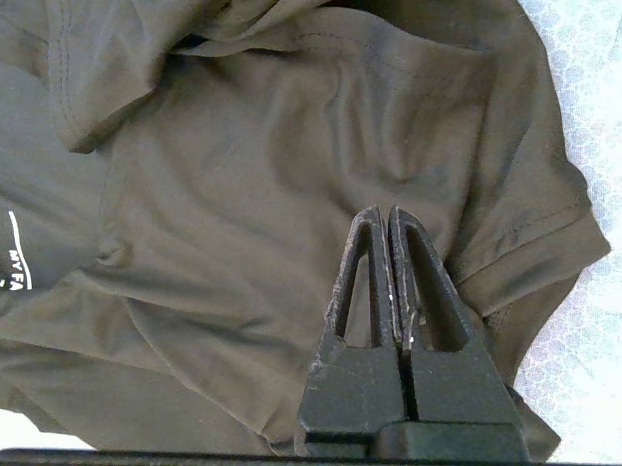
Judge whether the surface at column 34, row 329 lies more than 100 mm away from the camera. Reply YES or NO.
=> YES
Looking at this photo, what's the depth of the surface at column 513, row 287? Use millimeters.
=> approx. 156 mm
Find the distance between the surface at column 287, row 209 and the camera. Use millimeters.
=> approx. 195 mm
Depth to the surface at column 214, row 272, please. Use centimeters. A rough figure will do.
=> approx. 22 cm
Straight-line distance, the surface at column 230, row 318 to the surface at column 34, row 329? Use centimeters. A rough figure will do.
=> approx. 12 cm
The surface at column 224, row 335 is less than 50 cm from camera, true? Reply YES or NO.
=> YES
